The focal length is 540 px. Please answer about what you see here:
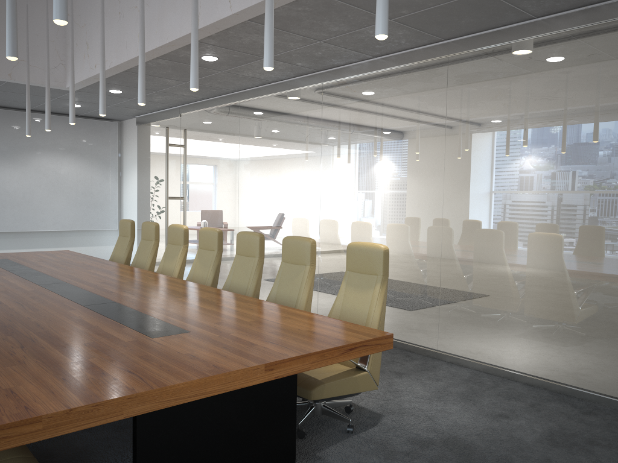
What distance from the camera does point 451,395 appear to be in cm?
487

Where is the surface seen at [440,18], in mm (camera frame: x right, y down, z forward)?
(1251, -2027, 5100)

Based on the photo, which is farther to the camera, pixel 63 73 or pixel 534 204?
pixel 63 73

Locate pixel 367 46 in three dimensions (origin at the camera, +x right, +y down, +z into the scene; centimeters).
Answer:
(66, -210, 607)

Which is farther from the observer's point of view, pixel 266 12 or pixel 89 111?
pixel 89 111

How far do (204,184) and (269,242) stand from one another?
2143 millimetres

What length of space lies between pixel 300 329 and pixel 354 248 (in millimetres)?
1224

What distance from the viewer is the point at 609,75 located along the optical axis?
4604 mm

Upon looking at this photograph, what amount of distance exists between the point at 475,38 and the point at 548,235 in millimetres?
2153

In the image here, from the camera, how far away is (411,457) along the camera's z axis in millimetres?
3679

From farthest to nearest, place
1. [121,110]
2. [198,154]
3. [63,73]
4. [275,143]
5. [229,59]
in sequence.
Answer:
[121,110]
[198,154]
[63,73]
[275,143]
[229,59]

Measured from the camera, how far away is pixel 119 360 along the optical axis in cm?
279

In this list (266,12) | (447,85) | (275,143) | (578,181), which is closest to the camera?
(266,12)

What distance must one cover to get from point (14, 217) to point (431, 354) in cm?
909

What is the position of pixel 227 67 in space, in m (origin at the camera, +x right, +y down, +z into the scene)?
(-1.08, -2.20, 7.15)

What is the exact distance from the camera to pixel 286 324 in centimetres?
369

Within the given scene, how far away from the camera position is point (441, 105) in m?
5.88

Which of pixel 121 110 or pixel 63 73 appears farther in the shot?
pixel 121 110

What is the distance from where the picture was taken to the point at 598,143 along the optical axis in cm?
468

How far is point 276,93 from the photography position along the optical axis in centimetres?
807

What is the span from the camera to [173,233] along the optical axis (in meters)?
6.85

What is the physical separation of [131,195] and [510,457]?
10348mm

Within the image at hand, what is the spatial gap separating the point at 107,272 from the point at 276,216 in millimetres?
2872
